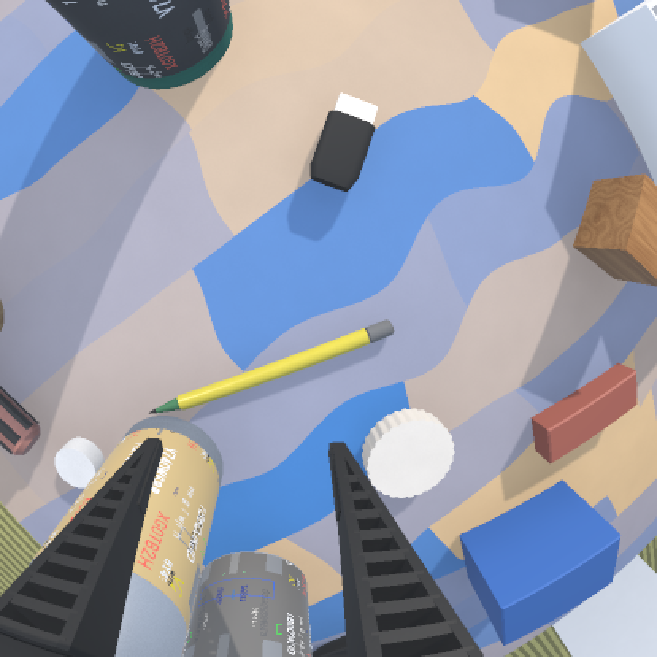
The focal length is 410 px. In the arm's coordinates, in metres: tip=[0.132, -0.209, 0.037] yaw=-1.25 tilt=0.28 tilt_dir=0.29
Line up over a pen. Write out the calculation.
Pen: pixel (280, 367)
Going straight down, the gripper lands at: (258, 358)
Offset right in the image: about 0.011 m
Offset up in the image: about -0.002 m
Image right, in the arm's axes = (cos(yaw), sin(yaw)) = (cos(-1.25), sin(-1.25)) = (0.315, -0.949)
Image up, in the arm's axes = (-sin(yaw), cos(yaw)) = (0.949, 0.315)
Move = offset right * image right + offset up * image up = 0.011 * (0.315, -0.949) + (-0.002) * (0.949, 0.315) = (0.002, -0.011) m
New position = tip + move = (0.132, -0.209) + (0.002, -0.011) = (0.134, -0.220) m
Distance to move = sqrt(0.002^2 + (-0.011)^2) = 0.011 m
Lined up before moving (within 0.02 m)? 0.011 < 0.02, so yes
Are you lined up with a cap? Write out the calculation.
Cap: pixel (407, 453)
Going straight down, the gripper lands at: (258, 358)
Offset right in the image: about 0.072 m
Offset up in the image: about -0.046 m
Image right, in the arm's axes = (cos(yaw), sin(yaw)) = (cos(-1.25), sin(-1.25)) = (0.315, -0.949)
Image up, in the arm's axes = (-sin(yaw), cos(yaw)) = (0.949, 0.315)
Move = offset right * image right + offset up * image up = 0.072 * (0.315, -0.949) + (-0.046) * (0.949, 0.315) = (-0.021, -0.083) m
New position = tip + move = (0.132, -0.209) + (-0.021, -0.083) = (0.111, -0.292) m
Distance to move = sqrt((-0.021)^2 + (-0.083)^2) = 0.086 m
Lined up (within 0.02 m)? 0.086 >= 0.02, so no
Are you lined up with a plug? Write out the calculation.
Plug: pixel (343, 143)
Going straight down, the gripper lands at: (258, 358)
Offset right in the image: about 0.037 m
Offset up in the image: about 0.096 m
Image right, in the arm's axes = (cos(yaw), sin(yaw)) = (cos(-1.25), sin(-1.25)) = (0.315, -0.949)
Image up, in the arm's axes = (-sin(yaw), cos(yaw)) = (0.949, 0.315)
Move = offset right * image right + offset up * image up = 0.037 * (0.315, -0.949) + 0.096 * (0.949, 0.315) = (0.103, -0.005) m
New position = tip + move = (0.132, -0.209) + (0.103, -0.005) = (0.235, -0.214) m
Distance to move = sqrt(0.103^2 + (-0.005)^2) = 0.103 m
Lined up (within 0.02 m)? 0.103 >= 0.02, so no
